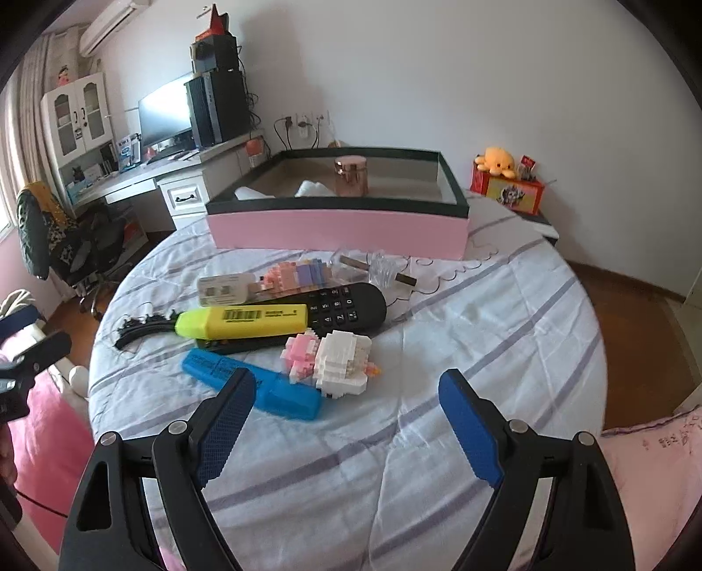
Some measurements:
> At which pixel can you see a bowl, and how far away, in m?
I'd need a view that shows the bowl, and this one doesn't.
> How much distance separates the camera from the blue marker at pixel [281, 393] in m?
approximately 0.144m
